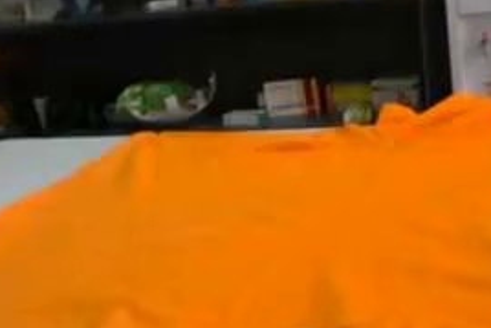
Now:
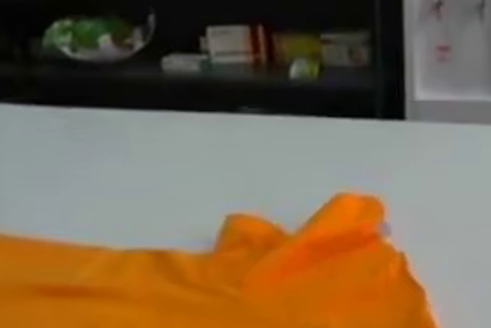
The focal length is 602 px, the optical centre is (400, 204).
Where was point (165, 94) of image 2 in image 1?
hidden
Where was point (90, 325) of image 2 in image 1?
[196, 289]
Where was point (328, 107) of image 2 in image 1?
hidden
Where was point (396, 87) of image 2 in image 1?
hidden
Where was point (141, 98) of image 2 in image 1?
hidden
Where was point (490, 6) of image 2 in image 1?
out of view
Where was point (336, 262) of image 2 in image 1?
[416, 230]
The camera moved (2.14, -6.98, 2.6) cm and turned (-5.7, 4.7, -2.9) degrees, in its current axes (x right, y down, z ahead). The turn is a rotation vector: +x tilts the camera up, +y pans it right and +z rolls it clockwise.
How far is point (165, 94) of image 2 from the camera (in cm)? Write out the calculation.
In image 1: hidden, so can't triangulate
Depth ≈ 216.4 cm
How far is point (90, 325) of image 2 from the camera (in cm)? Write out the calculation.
In image 1: (196, 289)
Lens distortion: small
Corrected for the turn = (196, 289) rotated by (5.7, -4.7, 2.9) degrees = (139, 218)
Disparity in y = 218 - 325 = -107 px
Pixels from centre = 218 - 204 = 14 px
Depth = (focal length * move down - pixels from centre * move ahead) / disparity = (602 * (-6.98) - 14 * 2.6) / (-107) = (-4201.96 - 36.4) / (-107) = -4238.36 / (-107) = 39.6 cm
